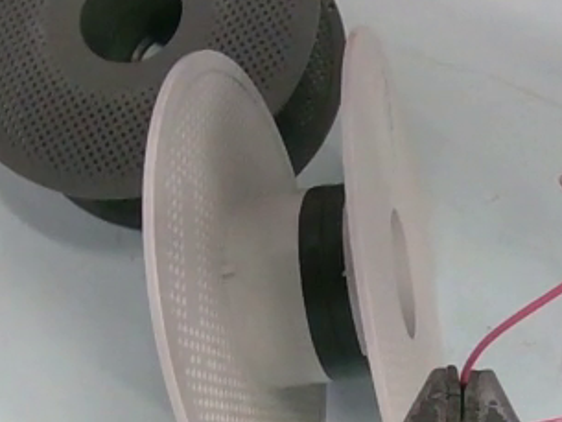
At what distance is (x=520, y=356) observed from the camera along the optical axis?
0.398 meters

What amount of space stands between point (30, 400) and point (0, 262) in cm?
8.4

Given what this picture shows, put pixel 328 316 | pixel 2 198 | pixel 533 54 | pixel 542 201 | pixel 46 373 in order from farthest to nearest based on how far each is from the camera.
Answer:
pixel 2 198 > pixel 46 373 > pixel 533 54 > pixel 542 201 > pixel 328 316

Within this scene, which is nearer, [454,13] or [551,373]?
[551,373]

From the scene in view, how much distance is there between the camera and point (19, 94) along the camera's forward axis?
1.488 feet

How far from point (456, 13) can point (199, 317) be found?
27.5 cm

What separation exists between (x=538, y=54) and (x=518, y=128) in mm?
47

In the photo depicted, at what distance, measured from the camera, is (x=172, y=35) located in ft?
1.435

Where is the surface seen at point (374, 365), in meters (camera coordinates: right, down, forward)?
(0.029, 0.048, 0.243)

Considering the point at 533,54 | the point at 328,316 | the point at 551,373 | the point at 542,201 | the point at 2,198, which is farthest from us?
the point at 2,198

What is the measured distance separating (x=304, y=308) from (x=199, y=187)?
0.058 m

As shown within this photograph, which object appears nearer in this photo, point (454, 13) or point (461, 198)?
point (461, 198)

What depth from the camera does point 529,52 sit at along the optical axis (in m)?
0.447

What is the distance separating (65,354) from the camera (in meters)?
0.477

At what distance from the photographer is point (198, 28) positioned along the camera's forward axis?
43.3 cm

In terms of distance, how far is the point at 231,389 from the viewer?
0.295 metres

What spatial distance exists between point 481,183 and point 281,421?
17.9 cm

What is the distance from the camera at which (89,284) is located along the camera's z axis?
0.486m

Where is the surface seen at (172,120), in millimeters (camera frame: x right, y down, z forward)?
(-34, -30, 285)

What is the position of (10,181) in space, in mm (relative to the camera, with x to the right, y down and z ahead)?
(-154, -15, 521)

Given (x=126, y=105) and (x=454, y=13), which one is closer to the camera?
(x=126, y=105)

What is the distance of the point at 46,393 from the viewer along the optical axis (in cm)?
47.3

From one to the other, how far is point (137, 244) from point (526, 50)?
0.249m
